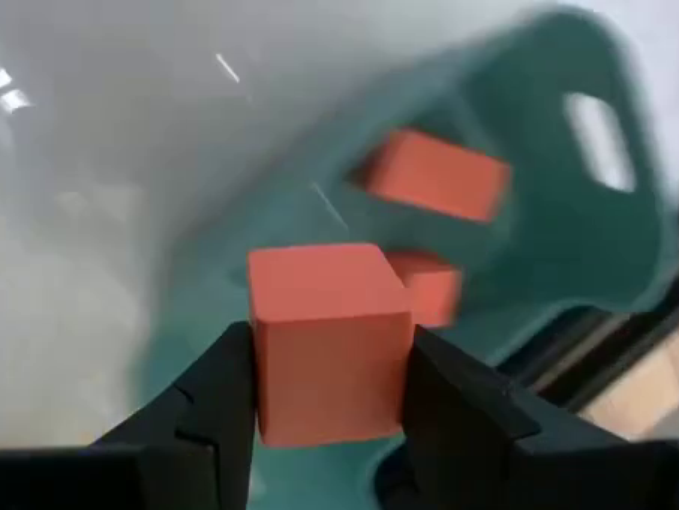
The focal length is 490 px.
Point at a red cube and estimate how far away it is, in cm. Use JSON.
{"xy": [327, 321], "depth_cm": 8.7}
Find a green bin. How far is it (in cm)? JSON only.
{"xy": [564, 197], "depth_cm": 22.1}
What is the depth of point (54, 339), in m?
0.21
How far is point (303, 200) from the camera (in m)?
0.22
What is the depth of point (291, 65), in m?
0.20
